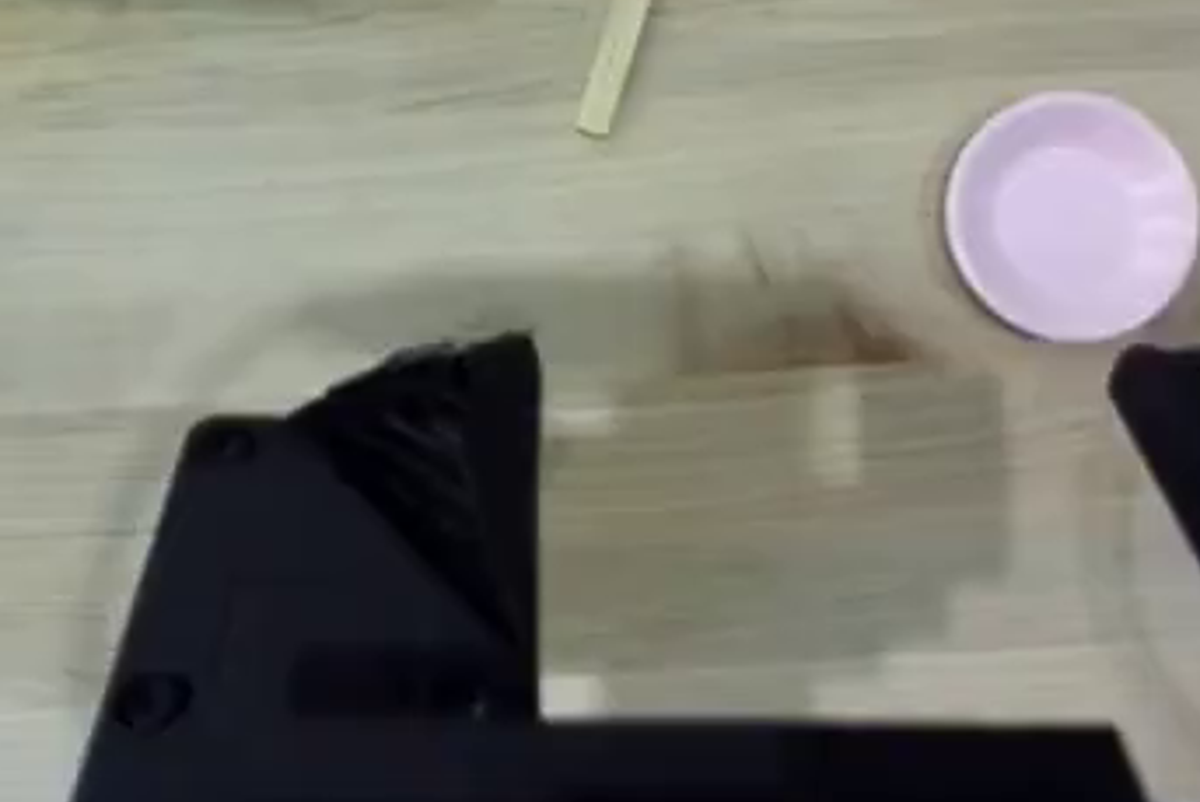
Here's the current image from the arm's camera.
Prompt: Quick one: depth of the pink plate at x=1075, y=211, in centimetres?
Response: 40.5cm

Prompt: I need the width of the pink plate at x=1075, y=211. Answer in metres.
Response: 0.082m

